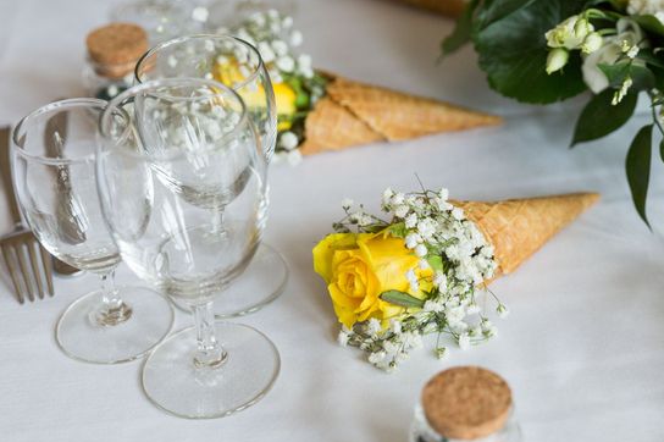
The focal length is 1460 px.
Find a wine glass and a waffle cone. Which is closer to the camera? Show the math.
Wine glass: pixel (183, 237), depth ≈ 66.2 cm
Waffle cone: pixel (381, 116), depth ≈ 86.5 cm
Compare the depths: 66.2 < 86.5
Answer: wine glass
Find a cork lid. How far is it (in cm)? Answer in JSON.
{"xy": [466, 402], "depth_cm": 61.6}
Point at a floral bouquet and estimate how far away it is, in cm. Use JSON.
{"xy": [430, 265], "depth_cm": 69.8}
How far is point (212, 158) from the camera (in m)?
0.64
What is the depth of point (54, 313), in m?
0.76
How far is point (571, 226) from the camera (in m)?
0.80
